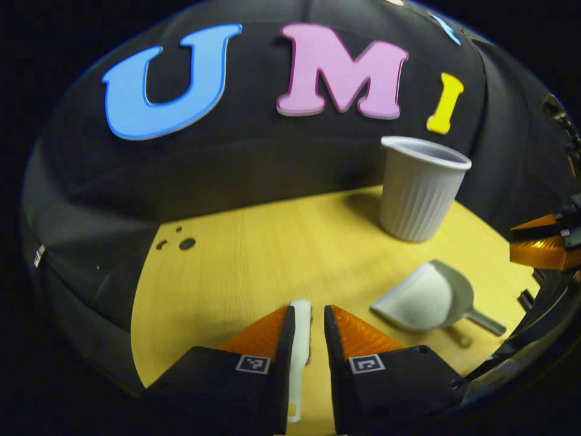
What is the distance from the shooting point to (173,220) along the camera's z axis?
1.572ft

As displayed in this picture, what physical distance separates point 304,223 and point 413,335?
1.220ft

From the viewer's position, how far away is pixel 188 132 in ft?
1.063

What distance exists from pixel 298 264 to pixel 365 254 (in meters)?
0.143

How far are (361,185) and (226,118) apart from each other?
0.427 meters

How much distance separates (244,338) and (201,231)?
435mm

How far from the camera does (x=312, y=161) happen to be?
1.495 ft

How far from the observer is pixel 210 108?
30.0 centimetres

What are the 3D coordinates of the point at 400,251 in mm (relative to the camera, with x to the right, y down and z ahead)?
(244, 83, 374)

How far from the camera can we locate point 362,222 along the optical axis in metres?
0.471

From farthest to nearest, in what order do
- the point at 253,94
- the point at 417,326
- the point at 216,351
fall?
1. the point at 253,94
2. the point at 417,326
3. the point at 216,351

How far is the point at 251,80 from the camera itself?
0.281 meters

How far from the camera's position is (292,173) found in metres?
0.471

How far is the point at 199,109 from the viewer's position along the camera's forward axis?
0.957ft

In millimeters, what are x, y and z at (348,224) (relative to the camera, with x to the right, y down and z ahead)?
(145, 19, 465)

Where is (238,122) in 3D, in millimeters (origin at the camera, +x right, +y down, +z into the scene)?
(-110, -221, 341)

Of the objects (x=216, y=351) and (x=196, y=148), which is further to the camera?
(x=196, y=148)

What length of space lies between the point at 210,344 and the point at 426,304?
374 mm

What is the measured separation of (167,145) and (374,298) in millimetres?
531

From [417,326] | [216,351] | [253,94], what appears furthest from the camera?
[253,94]

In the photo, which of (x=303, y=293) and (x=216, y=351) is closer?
(x=216, y=351)

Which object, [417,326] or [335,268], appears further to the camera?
[335,268]

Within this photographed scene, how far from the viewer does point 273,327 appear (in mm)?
105
